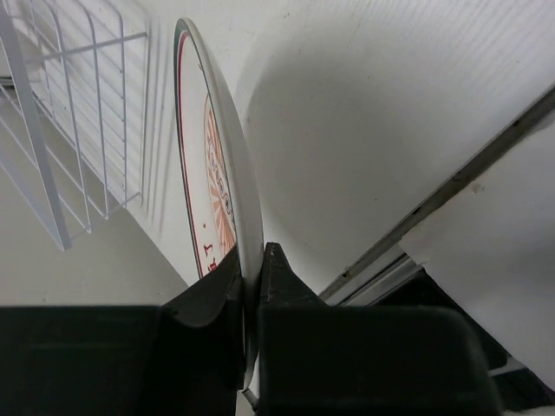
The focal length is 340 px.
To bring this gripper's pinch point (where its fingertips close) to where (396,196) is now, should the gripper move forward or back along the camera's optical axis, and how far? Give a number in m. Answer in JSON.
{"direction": "forward", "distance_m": 0.055}

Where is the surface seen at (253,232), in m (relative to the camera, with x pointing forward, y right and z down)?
(0.112, -0.006, 0.007)

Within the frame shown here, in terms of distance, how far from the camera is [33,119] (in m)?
0.271

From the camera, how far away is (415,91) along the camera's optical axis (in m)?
0.172

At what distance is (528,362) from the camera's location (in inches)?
7.42

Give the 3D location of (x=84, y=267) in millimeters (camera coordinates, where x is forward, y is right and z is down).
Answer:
(541, -299, 90)

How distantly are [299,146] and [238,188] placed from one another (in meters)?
0.140

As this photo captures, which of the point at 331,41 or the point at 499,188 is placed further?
the point at 331,41

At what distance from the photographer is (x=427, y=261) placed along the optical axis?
0.674 ft

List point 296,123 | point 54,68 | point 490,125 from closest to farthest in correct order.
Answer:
point 490,125 → point 296,123 → point 54,68

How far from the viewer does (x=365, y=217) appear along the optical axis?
0.228m

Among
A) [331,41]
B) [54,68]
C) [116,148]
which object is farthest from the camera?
[54,68]

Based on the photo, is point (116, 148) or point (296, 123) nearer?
point (296, 123)

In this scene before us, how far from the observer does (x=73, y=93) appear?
490 millimetres

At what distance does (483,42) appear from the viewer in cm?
14.4

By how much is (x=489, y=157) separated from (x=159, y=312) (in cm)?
17.4

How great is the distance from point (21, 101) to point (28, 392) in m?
0.297

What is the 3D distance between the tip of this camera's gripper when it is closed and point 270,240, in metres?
0.162

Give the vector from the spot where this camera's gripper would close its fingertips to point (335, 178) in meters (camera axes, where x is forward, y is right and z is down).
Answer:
(0.081, 0.049, -0.039)

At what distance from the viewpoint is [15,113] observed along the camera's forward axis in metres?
0.657

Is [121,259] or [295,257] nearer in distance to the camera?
[295,257]

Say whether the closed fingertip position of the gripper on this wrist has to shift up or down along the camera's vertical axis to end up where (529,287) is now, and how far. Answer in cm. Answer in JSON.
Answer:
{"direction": "down", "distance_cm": 2.2}

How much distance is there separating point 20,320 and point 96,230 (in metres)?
0.614

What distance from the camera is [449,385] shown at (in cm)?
2.9

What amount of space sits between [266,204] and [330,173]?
0.256 feet

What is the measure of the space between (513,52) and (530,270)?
10.3cm

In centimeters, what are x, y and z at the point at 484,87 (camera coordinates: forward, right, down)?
(15.1, 9.6, -5.6)
